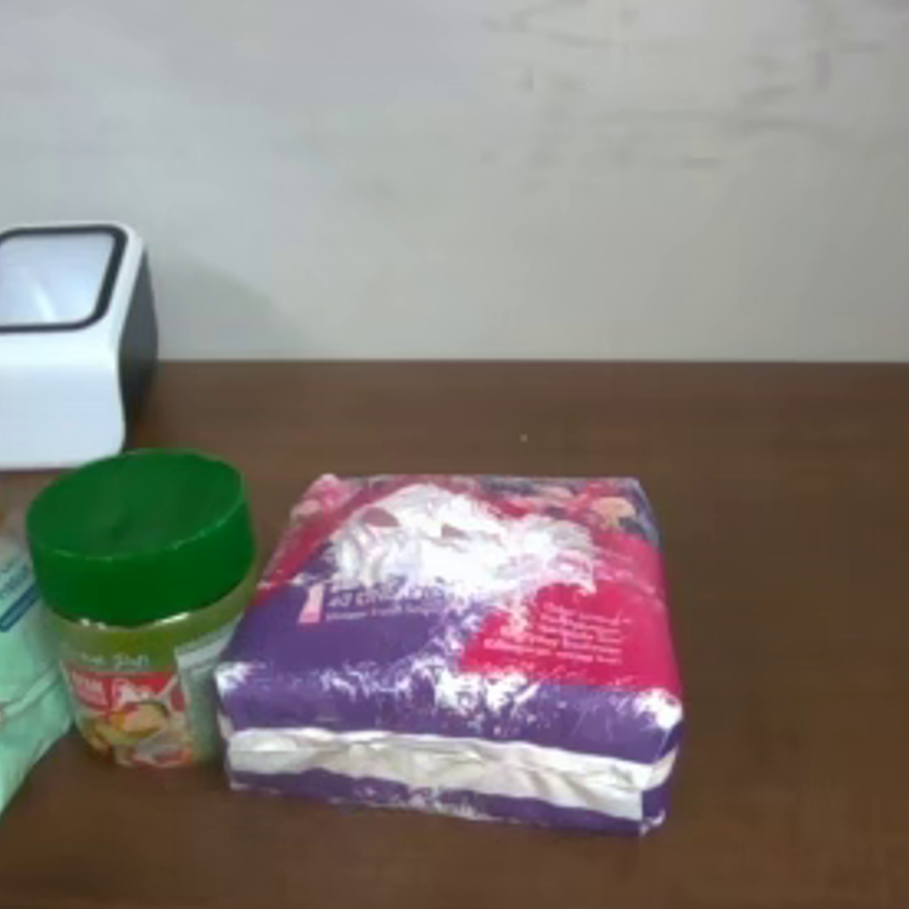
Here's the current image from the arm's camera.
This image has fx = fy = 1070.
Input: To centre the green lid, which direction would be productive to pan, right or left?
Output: Left
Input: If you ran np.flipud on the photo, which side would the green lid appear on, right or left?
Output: Left
